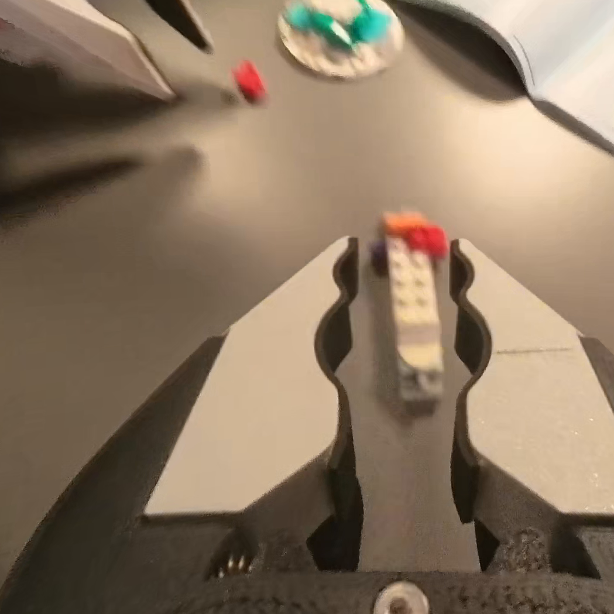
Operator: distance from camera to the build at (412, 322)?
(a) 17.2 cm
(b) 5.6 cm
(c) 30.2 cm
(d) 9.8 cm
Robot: (a) 17.2 cm
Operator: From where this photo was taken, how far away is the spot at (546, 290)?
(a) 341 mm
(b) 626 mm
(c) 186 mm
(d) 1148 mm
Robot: (c) 186 mm
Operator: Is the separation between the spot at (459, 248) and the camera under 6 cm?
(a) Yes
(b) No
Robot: (b) No
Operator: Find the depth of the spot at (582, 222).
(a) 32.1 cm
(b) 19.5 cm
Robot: (b) 19.5 cm
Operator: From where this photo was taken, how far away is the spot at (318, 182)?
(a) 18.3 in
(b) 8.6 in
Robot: (b) 8.6 in
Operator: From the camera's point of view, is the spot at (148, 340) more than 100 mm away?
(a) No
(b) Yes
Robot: (b) Yes
